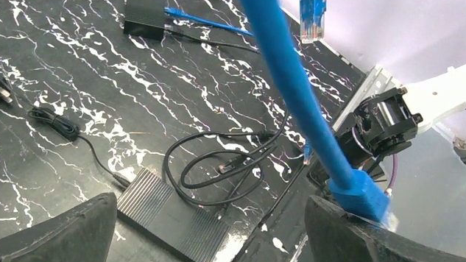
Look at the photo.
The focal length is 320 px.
If we cropped this photo down to only its right half, would the blue connector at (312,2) still be in it?
Yes
If a right-to-left scan line sweeps across the photo, does it pass the gripper before or after the blue connector?
After
